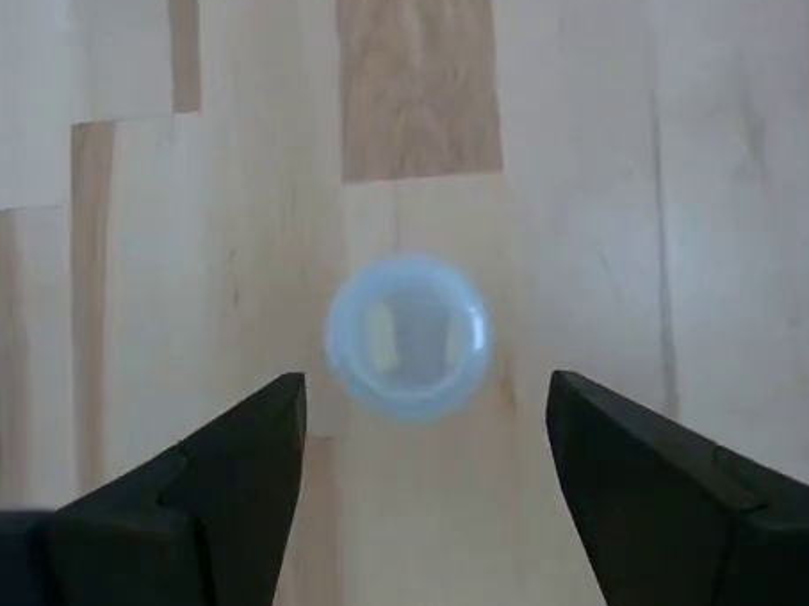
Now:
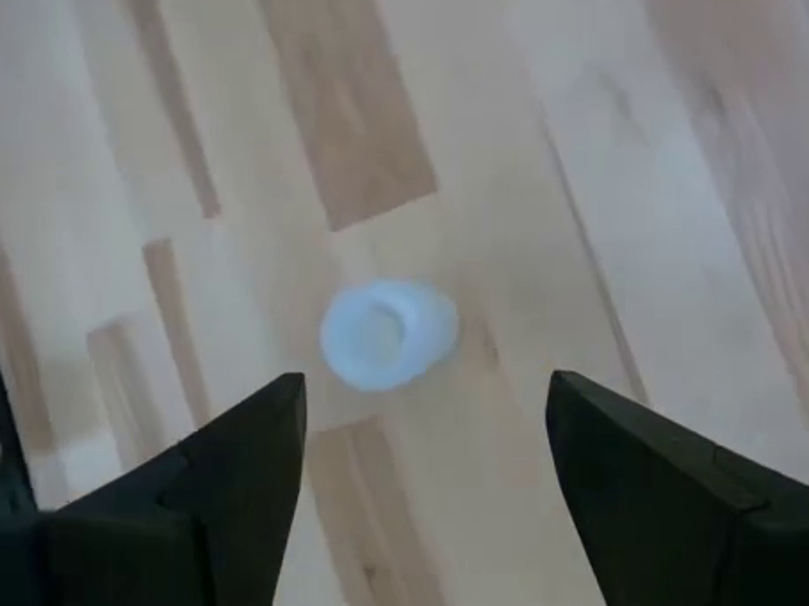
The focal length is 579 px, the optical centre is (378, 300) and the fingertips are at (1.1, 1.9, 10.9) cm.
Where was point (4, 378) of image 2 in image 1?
out of view
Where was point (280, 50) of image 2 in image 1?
out of view
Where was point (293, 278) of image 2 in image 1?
[273, 225]
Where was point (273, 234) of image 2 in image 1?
[263, 160]
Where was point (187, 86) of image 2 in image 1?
out of view
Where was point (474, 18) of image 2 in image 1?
out of view
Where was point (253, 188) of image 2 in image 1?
[254, 92]
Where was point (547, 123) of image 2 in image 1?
[659, 132]
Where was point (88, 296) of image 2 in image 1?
out of view
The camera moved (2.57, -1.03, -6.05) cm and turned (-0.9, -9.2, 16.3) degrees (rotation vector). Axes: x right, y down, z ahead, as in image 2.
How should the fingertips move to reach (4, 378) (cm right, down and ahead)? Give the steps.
Same point in image 1: out of view, so can't triangulate
Estimated depth: about 28.2 cm
Right of the camera: about -18.4 cm
Down from the camera: about 3.9 cm
From the fingertips = (right, down, depth) - fingertips = (-18.4, 3.9, 28.2) - (1.1, 1.9, 10.9) = (-19.5, 2.0, 17.3) cm
Between the fingers? no
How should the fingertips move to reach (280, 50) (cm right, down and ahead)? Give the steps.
Same point in image 1: out of view, so can't triangulate
Estimated depth: about 23.8 cm
Right of the camera = (x - centre x) * depth / focal length = (280 - 378) * 23.8 / 579 = -4.0 cm
Down from the camera = (y - centre y) * depth / focal length = (50 - 300) * 23.8 / 579 = -10.3 cm
From the fingertips = (right, down, depth) - fingertips = (-4.0, -10.3, 23.8) - (1.1, 1.9, 10.9) = (-5.1, -12.2, 12.9) cm
Between the fingers? no
